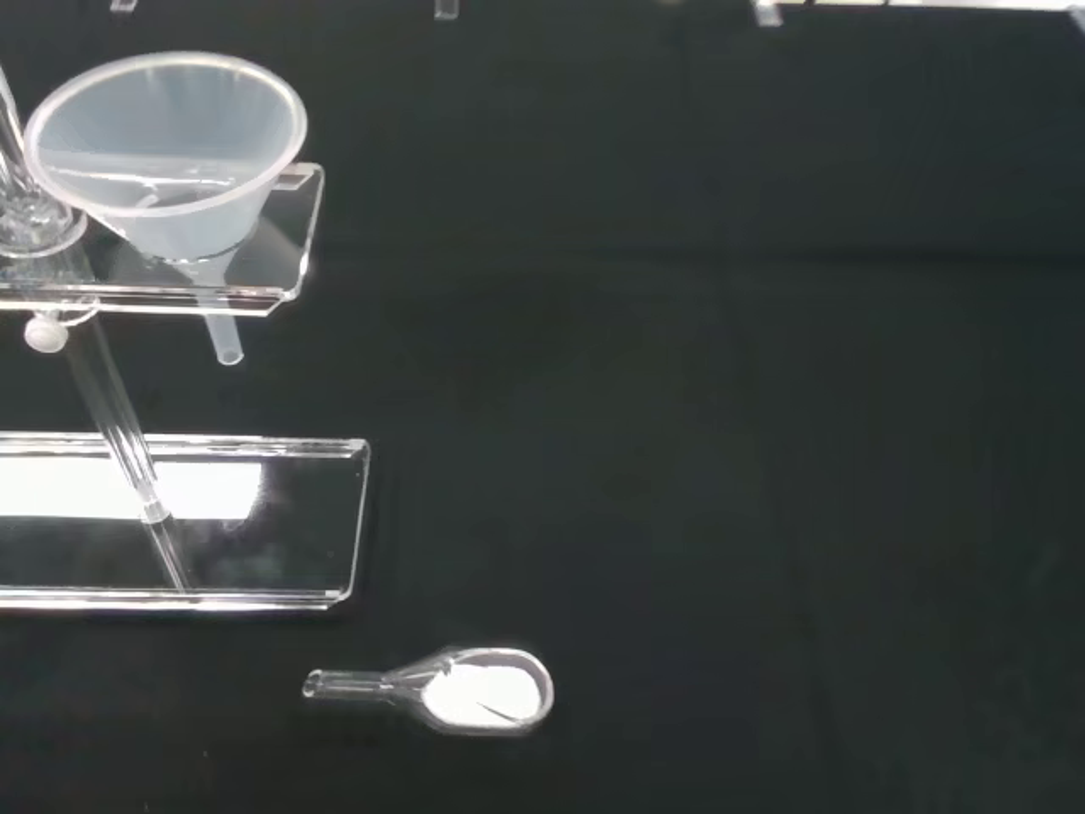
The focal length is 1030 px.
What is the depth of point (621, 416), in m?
0.570
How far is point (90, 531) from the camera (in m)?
0.503
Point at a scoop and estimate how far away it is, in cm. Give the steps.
Position in the image: (445, 689)
Opposite edges: (302, 691), (553, 691)
Apparent size = 553 - 302 = 251 px
Real size ≈ 10.9 cm
Depth = focal length * real size / apparent size = 1030 * 10.9 / 251 = 44.7 cm
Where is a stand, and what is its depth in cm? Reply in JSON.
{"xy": [187, 518], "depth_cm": 51.1}
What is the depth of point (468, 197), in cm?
69.4
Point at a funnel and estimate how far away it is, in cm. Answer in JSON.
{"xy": [165, 148], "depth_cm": 38.0}
